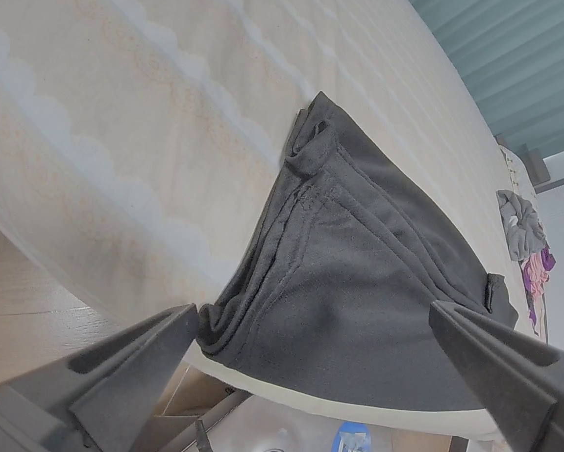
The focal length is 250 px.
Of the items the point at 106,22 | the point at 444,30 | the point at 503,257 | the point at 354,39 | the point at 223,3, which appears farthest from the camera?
the point at 444,30

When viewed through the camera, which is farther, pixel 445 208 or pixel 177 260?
pixel 445 208

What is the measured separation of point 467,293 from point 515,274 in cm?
57.8

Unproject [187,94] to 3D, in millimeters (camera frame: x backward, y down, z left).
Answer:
(-123, -68, 53)

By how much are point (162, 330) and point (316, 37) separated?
10.48 inches

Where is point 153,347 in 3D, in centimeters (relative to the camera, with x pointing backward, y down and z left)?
(-7.2, 3.8, 4.0)

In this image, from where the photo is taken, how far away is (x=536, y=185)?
119.7 centimetres

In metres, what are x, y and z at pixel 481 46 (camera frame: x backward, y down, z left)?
(-0.973, -1.019, -1.163)

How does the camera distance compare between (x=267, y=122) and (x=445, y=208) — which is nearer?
(x=267, y=122)

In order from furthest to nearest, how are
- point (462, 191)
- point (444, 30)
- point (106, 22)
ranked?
point (444, 30), point (462, 191), point (106, 22)

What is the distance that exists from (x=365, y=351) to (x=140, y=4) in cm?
25.9

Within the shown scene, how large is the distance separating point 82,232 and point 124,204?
0.070 feet

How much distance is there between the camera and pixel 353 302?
0.15m

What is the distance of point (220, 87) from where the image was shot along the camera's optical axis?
136mm

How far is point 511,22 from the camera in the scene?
77.3cm

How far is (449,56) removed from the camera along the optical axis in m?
1.11

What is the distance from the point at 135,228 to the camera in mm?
104

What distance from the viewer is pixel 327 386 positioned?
0.461 ft

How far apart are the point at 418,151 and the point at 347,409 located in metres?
0.29

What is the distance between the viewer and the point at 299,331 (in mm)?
130

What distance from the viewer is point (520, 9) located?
2.250ft

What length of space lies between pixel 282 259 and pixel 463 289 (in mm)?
228

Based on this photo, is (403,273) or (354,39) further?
(354,39)
